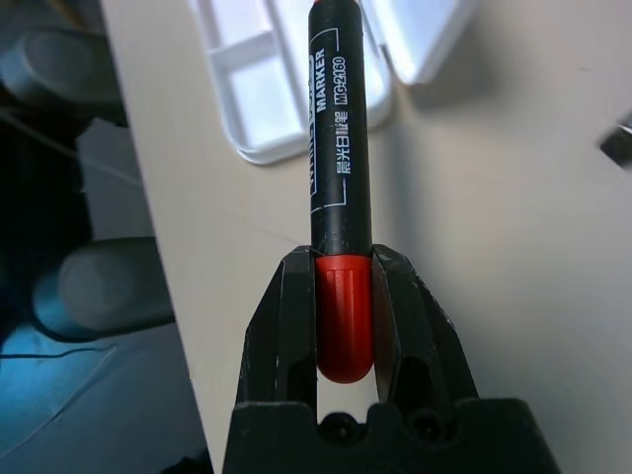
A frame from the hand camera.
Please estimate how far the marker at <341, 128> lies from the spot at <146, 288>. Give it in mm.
313 mm.
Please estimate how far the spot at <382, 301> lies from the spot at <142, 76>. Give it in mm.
207 mm.
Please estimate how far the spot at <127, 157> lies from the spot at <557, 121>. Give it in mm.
1041 mm.
